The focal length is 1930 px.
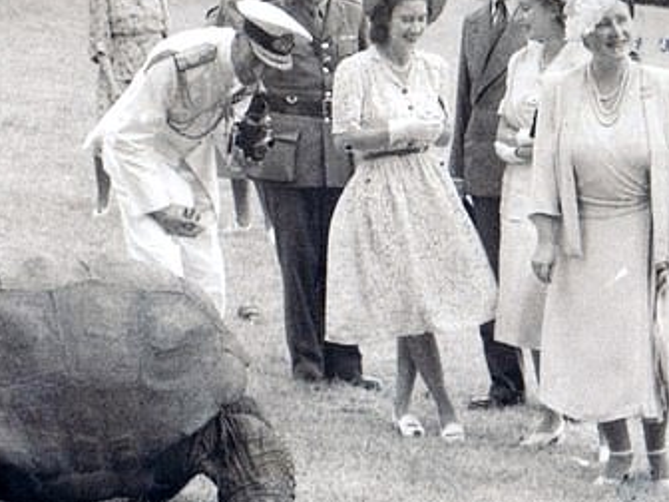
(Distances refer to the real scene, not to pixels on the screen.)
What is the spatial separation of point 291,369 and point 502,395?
46.1 inches

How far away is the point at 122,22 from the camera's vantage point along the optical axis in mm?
14281

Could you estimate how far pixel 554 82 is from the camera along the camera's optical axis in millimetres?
7820

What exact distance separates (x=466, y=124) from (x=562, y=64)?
136 centimetres

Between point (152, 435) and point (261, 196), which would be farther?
point (261, 196)

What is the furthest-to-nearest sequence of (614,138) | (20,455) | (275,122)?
(275,122), (614,138), (20,455)

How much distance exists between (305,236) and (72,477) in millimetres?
3730

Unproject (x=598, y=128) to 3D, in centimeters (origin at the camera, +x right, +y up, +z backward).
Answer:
(105, 49, -768)

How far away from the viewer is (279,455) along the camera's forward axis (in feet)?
22.1

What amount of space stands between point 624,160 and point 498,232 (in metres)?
2.22

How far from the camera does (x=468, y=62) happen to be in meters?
9.85

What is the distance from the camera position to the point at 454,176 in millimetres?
10054

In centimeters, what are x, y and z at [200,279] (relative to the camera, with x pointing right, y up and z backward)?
(-58, -13, -839)

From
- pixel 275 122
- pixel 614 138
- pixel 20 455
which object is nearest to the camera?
pixel 20 455

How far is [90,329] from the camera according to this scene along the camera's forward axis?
21.4 ft

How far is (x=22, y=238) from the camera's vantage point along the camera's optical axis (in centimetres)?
1360

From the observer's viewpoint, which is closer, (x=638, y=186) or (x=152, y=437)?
(x=152, y=437)

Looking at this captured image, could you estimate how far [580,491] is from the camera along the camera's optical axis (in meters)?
7.78

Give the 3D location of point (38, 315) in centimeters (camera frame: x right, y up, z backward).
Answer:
(-99, -22, -651)

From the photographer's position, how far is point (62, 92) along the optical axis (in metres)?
22.8

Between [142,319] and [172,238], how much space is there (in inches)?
65.4

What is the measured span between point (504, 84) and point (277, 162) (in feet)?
4.00
